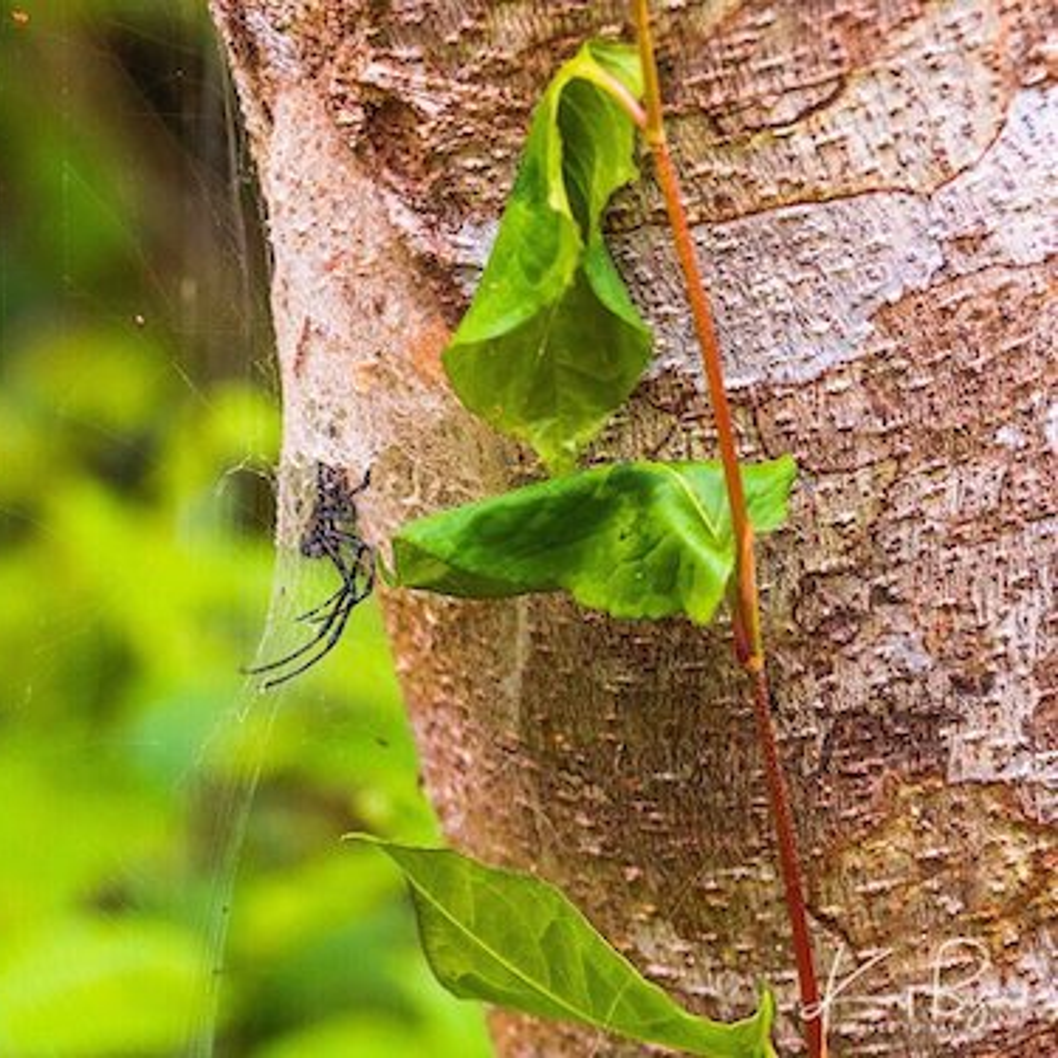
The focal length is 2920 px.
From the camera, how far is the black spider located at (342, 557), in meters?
Roughly 0.523 m.
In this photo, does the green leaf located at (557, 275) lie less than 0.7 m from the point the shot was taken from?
Yes.
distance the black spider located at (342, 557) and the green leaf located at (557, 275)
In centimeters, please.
Roughly 10.8 cm.
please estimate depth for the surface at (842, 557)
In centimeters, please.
Roughly 46.8 cm.
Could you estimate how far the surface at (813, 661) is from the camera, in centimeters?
Roughly 47.3 cm.
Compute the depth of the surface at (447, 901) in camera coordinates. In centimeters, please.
Roughly 46.3 cm.
